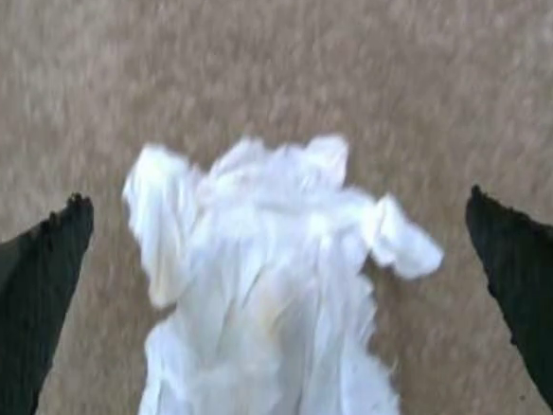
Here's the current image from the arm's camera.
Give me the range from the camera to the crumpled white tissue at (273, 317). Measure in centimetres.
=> approx. 14.8 cm
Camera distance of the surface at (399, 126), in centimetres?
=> approx. 19.6 cm
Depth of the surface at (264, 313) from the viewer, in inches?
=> approx. 5.9 in
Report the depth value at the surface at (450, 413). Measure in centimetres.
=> approx. 16.0 cm
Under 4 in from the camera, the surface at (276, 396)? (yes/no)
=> no
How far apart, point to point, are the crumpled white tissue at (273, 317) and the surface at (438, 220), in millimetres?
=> approx. 76 mm
